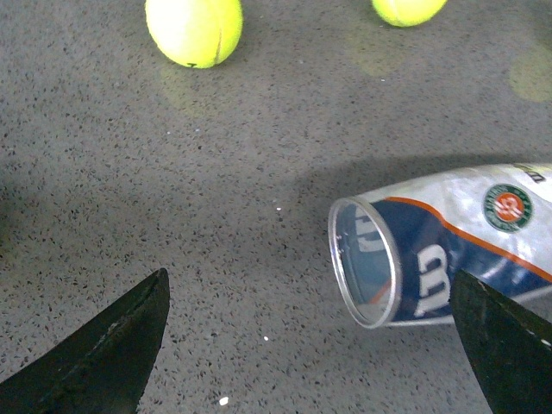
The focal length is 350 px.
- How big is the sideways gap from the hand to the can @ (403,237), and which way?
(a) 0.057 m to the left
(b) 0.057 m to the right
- b
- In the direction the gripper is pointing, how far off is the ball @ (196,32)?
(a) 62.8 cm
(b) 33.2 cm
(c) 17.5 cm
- c
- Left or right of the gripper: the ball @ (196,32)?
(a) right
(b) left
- b
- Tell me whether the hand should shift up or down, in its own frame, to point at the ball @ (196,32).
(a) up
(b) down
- a
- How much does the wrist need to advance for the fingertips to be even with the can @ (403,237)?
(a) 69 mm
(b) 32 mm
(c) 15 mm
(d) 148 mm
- a
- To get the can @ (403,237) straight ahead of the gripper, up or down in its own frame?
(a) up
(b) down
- b
